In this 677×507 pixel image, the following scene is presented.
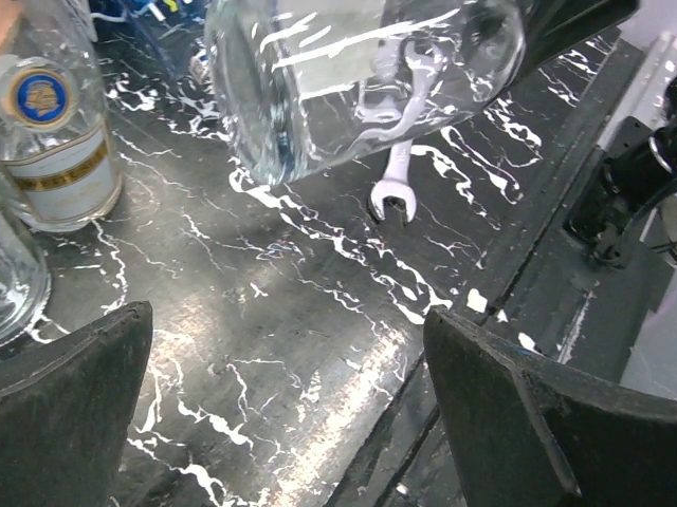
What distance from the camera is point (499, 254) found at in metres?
0.44

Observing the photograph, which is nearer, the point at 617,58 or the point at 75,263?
the point at 75,263

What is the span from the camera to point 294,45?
205 millimetres

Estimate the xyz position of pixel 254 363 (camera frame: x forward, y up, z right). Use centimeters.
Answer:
(33.1, -8.1, -6.2)

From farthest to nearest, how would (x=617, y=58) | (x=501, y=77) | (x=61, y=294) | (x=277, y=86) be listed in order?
(x=617, y=58) → (x=61, y=294) → (x=501, y=77) → (x=277, y=86)

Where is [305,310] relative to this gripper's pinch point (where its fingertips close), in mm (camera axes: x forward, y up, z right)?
(210, -25, -9)

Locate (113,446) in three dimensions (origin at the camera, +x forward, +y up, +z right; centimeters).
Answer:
(11.3, -5.0, -5.9)

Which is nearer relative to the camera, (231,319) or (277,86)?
(277,86)

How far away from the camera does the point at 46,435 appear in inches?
3.17

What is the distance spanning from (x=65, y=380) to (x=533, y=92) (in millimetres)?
570

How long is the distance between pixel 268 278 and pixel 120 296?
0.365 feet

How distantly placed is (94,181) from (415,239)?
0.26 metres

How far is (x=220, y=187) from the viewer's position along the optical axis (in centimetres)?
37.7

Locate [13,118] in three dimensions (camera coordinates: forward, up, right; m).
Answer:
(0.208, 0.066, -0.159)

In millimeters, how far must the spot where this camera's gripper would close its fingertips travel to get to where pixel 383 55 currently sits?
141

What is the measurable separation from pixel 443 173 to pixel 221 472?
1.072 ft

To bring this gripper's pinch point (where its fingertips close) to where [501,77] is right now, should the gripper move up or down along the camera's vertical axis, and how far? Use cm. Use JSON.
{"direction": "up", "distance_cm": 11.2}

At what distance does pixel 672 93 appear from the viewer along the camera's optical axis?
43.2 cm

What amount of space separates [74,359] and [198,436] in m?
0.24

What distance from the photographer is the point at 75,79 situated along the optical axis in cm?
22.3

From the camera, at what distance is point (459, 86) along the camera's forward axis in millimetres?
240

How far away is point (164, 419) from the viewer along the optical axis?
29.8 cm

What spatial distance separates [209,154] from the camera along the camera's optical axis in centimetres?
38.6

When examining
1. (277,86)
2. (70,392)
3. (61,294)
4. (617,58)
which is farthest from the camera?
(617,58)

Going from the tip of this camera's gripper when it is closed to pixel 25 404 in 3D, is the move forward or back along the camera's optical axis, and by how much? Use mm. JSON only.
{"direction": "back", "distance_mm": 74}

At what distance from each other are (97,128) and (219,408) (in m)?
0.20

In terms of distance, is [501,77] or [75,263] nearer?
[501,77]
